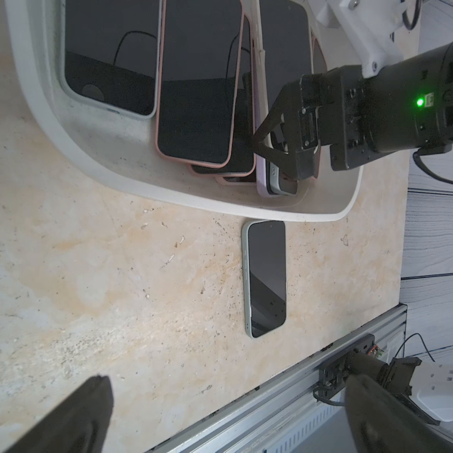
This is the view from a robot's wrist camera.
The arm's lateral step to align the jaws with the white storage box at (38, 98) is nine centimetres to the left.
